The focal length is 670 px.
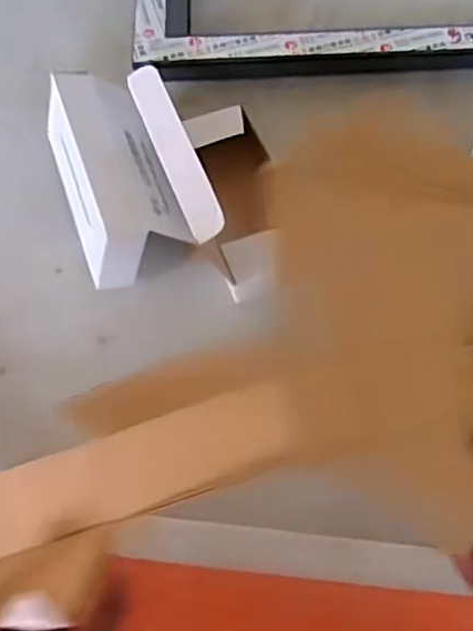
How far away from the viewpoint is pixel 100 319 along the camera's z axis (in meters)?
0.699

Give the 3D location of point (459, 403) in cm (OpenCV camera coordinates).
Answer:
(13.8, 5.4, 40.2)

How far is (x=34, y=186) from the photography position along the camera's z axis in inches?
30.96

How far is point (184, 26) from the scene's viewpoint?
866 millimetres

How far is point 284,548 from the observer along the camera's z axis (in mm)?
583

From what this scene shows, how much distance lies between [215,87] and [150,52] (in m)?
0.092

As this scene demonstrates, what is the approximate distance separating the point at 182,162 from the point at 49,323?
21.9 cm

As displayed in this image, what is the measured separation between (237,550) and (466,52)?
63.6 centimetres

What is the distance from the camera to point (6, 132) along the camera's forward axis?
0.837m

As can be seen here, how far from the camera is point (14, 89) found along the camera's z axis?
0.868 metres

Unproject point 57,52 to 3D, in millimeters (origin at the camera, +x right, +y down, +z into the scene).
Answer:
(-223, -332, 891)

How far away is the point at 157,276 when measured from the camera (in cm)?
69.7

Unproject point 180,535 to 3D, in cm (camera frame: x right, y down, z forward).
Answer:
(-4.6, 18.8, 58.2)

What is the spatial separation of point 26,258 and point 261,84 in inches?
14.30

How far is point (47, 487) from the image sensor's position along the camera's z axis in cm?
33.2

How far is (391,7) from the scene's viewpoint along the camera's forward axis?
933mm
